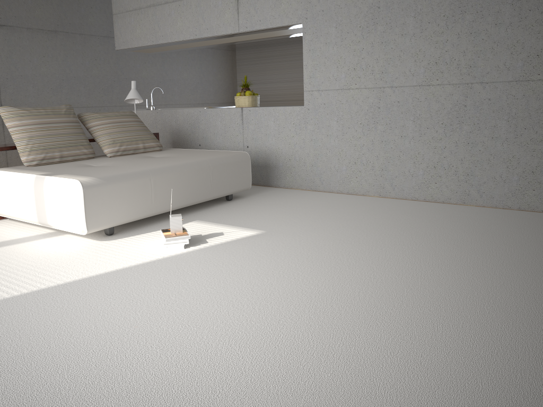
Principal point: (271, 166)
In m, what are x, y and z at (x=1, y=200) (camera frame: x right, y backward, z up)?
(-2.51, -4.35, -0.32)

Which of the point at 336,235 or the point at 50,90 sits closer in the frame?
the point at 336,235

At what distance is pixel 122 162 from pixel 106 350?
9.40ft

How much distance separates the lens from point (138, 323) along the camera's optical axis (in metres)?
2.33

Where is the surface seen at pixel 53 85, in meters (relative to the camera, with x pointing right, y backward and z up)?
(-3.49, -7.52, 1.30)

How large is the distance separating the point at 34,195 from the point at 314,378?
10.3 feet

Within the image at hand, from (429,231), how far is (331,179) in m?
1.83

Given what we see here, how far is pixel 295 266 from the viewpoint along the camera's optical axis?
3.05 meters

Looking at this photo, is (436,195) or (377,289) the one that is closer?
(377,289)

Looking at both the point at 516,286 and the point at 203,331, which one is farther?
the point at 516,286

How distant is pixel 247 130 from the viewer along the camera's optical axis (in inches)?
240

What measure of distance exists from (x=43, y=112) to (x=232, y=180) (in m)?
2.09

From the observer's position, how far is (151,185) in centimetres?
416

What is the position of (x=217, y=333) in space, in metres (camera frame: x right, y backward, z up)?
(-0.25, -2.20, -0.79)

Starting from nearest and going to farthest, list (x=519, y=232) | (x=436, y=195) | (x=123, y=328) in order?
(x=123, y=328), (x=519, y=232), (x=436, y=195)

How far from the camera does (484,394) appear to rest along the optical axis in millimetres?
1686

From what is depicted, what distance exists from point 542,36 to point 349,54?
184 centimetres

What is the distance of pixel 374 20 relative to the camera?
4.93 meters

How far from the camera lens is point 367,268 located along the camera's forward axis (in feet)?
9.78

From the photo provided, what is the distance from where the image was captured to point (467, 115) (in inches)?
178

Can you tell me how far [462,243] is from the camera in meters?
3.42

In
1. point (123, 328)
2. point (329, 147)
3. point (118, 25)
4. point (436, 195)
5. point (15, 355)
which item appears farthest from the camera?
point (118, 25)

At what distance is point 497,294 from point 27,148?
4.24 metres
